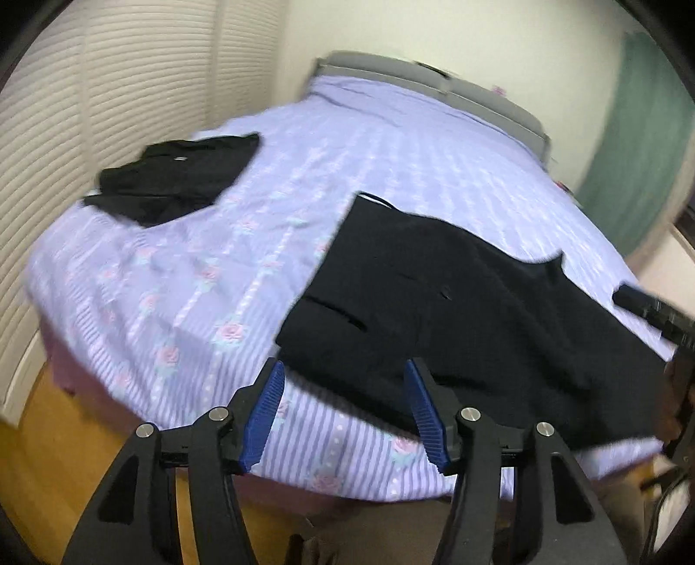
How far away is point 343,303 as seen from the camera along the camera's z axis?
20.5 centimetres

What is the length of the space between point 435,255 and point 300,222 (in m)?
0.17

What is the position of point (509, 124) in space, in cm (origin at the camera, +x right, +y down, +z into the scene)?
(120.9, -130.3, 143.3)

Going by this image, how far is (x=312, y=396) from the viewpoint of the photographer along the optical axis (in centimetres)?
18.9

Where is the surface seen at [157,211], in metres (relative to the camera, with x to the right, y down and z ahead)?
(-0.262, -0.119, 0.287)

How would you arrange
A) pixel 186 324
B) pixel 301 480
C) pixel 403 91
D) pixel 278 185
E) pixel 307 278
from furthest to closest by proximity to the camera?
pixel 403 91
pixel 278 185
pixel 307 278
pixel 186 324
pixel 301 480

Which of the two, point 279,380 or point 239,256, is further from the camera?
point 239,256

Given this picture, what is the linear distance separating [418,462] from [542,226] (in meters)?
0.59

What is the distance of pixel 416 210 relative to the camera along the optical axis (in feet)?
1.27

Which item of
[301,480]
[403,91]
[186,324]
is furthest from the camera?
[403,91]

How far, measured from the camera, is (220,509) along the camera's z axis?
0.132 feet

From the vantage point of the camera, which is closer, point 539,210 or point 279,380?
point 279,380

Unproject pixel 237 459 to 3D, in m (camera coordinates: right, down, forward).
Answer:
(-0.031, 0.045, 0.060)

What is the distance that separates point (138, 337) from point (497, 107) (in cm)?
234.0

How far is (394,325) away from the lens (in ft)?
0.65

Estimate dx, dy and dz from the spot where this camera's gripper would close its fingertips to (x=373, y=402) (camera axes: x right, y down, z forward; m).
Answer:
(0.018, 0.037, 0.044)

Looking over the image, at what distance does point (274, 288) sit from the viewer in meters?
0.25

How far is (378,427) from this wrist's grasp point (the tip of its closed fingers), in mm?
84

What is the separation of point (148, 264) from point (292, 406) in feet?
0.75

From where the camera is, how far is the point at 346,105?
1.04 m

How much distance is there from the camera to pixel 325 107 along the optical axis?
90.8 centimetres

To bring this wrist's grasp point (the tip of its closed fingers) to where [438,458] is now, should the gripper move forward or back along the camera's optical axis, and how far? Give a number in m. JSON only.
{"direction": "back", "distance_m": 0.064}

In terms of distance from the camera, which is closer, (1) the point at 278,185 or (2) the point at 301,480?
(2) the point at 301,480

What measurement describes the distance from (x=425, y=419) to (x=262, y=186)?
38.2 cm

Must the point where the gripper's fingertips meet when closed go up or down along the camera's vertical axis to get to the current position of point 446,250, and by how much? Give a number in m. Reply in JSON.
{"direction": "up", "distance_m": 0.083}

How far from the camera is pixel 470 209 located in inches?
17.16

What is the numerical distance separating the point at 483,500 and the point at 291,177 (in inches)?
17.52
